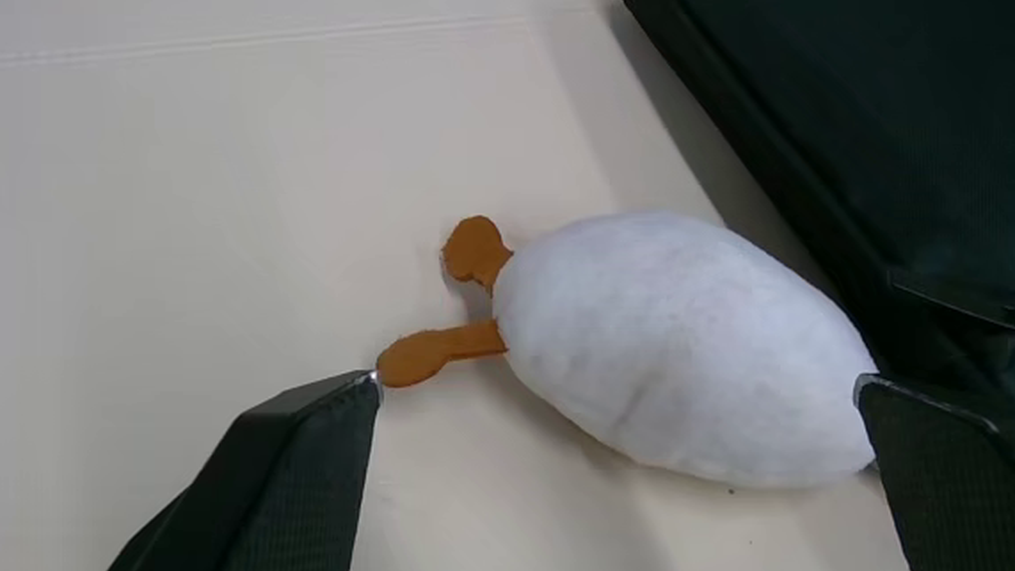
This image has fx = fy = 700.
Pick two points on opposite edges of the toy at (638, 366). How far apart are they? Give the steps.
Actual size ≈ 5.7 cm
Endpoints: (613, 449), (684, 218)
Size in the image = √((684 − 613)² + (449 − 218)²) = 242 px
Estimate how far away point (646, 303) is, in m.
0.15
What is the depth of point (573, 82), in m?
0.27
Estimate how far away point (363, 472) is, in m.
0.10
